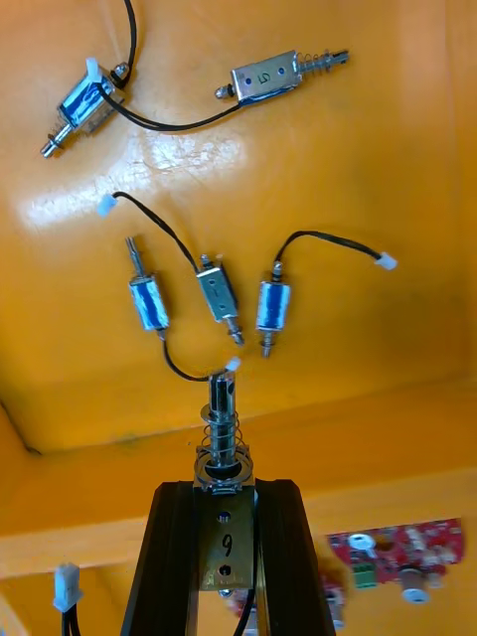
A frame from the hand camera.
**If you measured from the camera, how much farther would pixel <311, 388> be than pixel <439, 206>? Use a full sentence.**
Pixel <311, 388> is more remote from the camera than pixel <439, 206> by 4.4 cm.

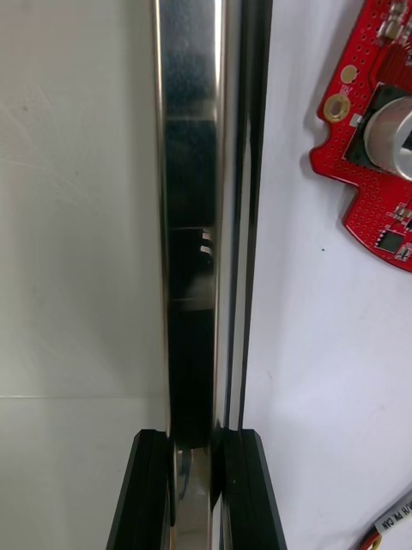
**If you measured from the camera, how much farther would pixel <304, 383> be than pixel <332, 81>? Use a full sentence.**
Pixel <304, 383> is more remote from the camera than pixel <332, 81> by 3.3 cm.

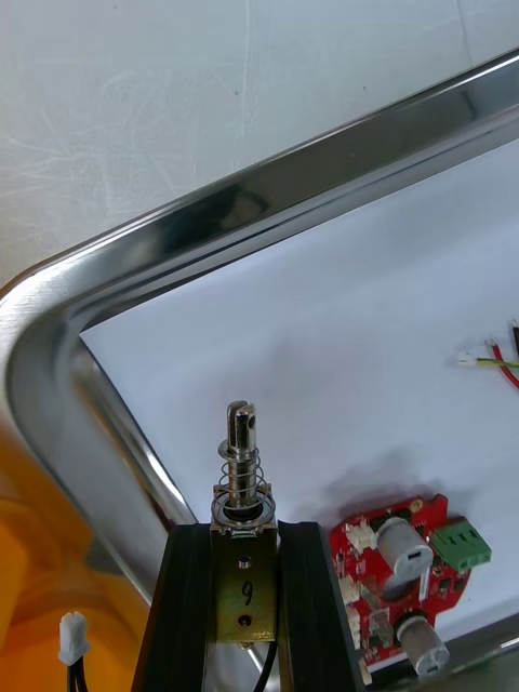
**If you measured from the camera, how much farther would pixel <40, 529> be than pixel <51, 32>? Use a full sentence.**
Pixel <40, 529> is more remote from the camera than pixel <51, 32> by 4.3 cm.

